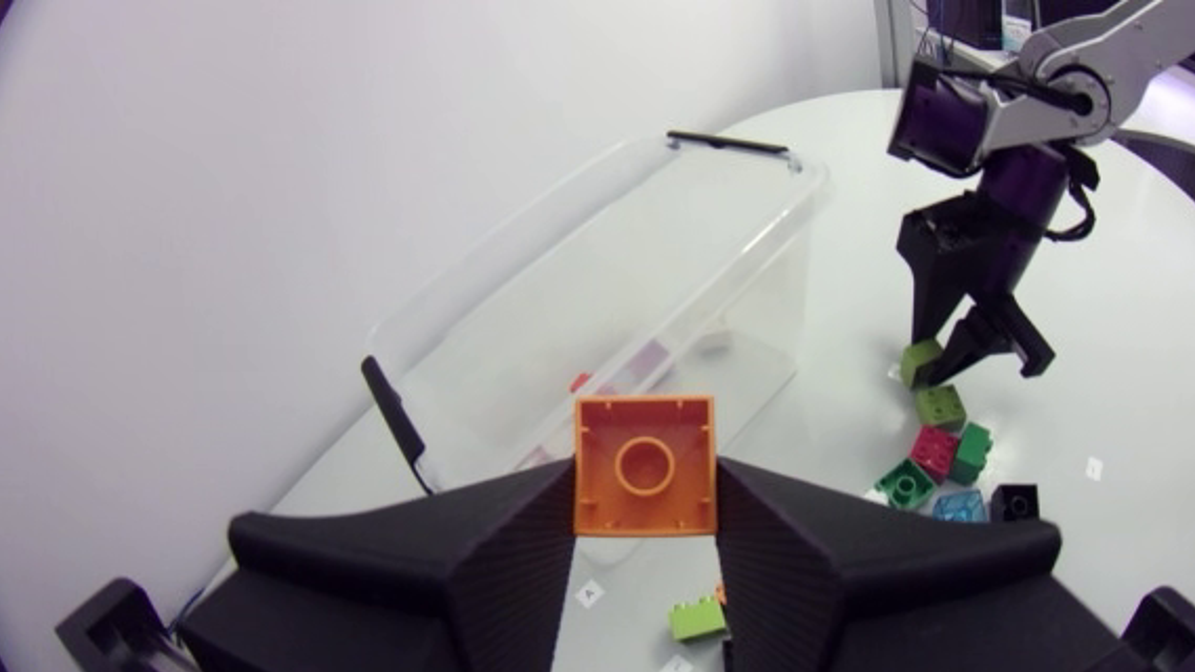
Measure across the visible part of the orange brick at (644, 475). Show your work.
Physical size: about 3.2 cm
Edge pixels: (644, 395), (644, 536)
Apparent size = 536 - 395 = 141 px
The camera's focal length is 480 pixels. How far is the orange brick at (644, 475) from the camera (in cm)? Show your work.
Depth = focal length * physical size / apparent size = 480 * 3.2 / 141 = 10.9 cm
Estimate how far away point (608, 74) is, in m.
0.59
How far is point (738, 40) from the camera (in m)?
0.73
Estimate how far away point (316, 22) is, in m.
0.31
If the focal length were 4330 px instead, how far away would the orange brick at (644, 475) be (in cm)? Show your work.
Depth = focal length * physical size / apparent size = 4330 * 3.2 / 141 = 98.3 cm
